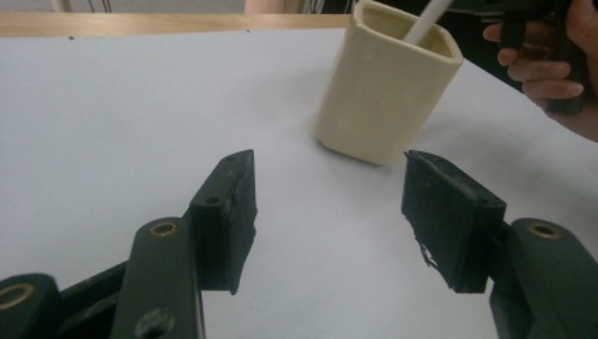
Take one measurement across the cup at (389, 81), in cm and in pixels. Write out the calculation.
Physical size ≈ 12.6 cm
Edge pixels: (359, 157), (416, 17)
Size in the image = √((416 - 359)² + (157 - 17)²) = 151 px
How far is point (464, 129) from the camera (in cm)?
38.7
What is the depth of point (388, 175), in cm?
27.9
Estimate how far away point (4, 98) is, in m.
0.222
